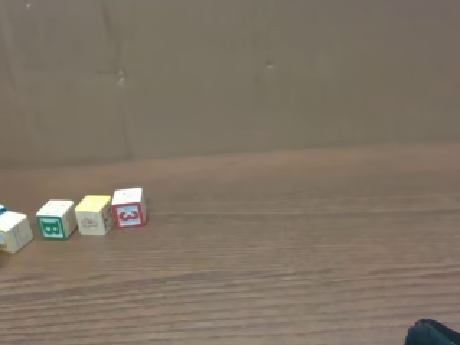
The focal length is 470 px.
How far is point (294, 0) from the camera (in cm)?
53.7
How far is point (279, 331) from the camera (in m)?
0.34
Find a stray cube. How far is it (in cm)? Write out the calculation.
Pixel: (55, 215)
Edge pixels: (38, 220), (75, 220)
Size in the image = 75 - 38 = 37 px
Actual size: about 3.8 cm
Depth = focal length * actual size / size in the image = 470 * 3.8 / 37 = 48.3 cm
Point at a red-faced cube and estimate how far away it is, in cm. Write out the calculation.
Pixel: (129, 202)
Edge pixels: (127, 189), (131, 225)
Size in the image = sqrt((131 - 127)^2 + (225 - 189)^2) = 36 px
Actual size: about 3.8 cm
Depth = focal length * actual size / size in the image = 470 * 3.8 / 36 = 49.6 cm
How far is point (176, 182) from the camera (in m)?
0.58
